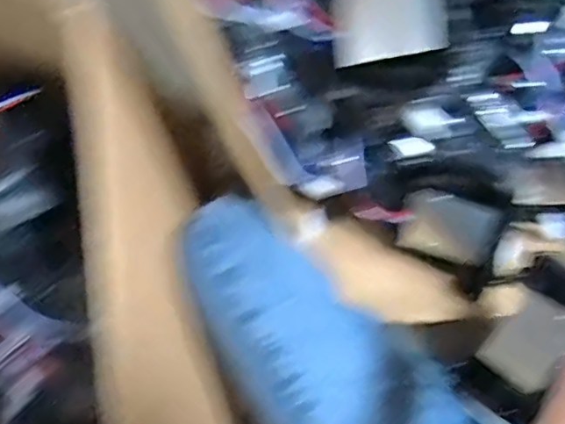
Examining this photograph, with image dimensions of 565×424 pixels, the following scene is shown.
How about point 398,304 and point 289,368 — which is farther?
point 398,304

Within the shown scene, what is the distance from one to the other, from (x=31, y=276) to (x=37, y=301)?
0.022 meters

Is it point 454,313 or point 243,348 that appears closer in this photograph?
point 243,348

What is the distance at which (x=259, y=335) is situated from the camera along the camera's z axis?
1.346ft

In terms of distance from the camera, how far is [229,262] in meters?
0.414

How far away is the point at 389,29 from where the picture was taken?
0.488 m

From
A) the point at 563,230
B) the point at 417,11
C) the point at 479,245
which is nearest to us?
the point at 417,11

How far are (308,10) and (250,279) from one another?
0.244m

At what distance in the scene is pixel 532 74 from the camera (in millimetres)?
505

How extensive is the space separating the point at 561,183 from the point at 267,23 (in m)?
0.346

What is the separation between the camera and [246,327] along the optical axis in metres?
0.410

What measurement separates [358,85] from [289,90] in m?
0.069

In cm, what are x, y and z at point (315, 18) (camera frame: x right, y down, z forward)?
(2.9, -16.7, 50.5)

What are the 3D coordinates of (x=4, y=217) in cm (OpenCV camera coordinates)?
(-23.0, 0.4, 49.8)

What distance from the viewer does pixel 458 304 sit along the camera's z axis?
1.810 ft

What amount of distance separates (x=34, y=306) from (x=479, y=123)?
1.361ft

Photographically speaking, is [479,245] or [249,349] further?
[479,245]

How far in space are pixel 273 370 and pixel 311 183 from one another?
19.8 cm

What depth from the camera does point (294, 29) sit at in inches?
19.85

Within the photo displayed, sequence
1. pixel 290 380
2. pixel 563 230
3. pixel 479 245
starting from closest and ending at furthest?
pixel 290 380, pixel 479 245, pixel 563 230

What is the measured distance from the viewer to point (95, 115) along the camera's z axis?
0.367 metres

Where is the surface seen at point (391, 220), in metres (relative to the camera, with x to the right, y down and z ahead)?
(0.105, 0.008, 0.555)

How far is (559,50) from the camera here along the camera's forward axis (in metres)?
0.497
